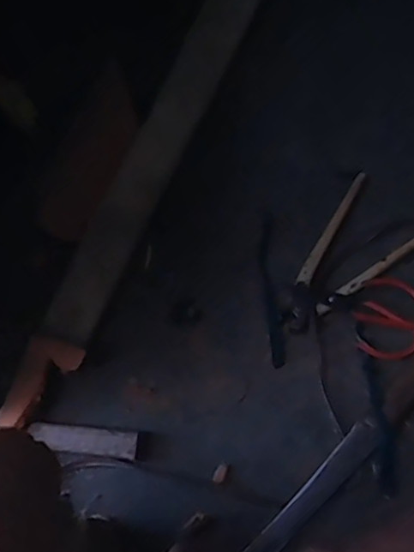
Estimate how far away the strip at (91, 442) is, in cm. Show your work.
Opposite edges: (28, 432), (139, 446)
Physical size ≈ 12.0 cm
Apparent size = sqrt((139 - 28)^2 + (446 - 432)^2) = 112 px
Focal length ≈ 610 px
Depth = focal length * physical size / apparent size = 610 * 12.0 / 112 = 65.4 cm
